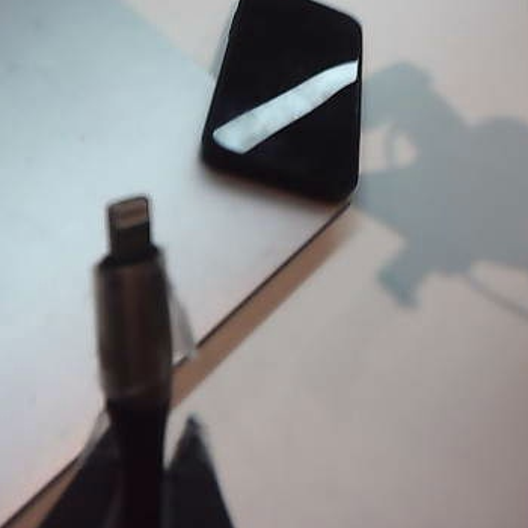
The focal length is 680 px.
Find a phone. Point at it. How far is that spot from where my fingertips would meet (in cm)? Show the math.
Where the fingertips would meet: pixel (151, 445), depth ≈ 9.5 cm
Phone: pixel (284, 112), depth ≈ 35.6 cm
Ahead = object depth - fingertip depth = 35.6 - 9.5 = 26.1 cm
Right of the fingertips ≈ 4.4 cm
Down from the fingertips ≈ -6.8 cm
Distance = sqrt(ahead^2 + right^2 + down^2) = sqrt(26.1^2 + 4.4^2 + (-6.8)^2) = 27.3 cm
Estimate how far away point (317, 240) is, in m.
0.344
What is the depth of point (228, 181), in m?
0.332
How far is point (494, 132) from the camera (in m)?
0.418
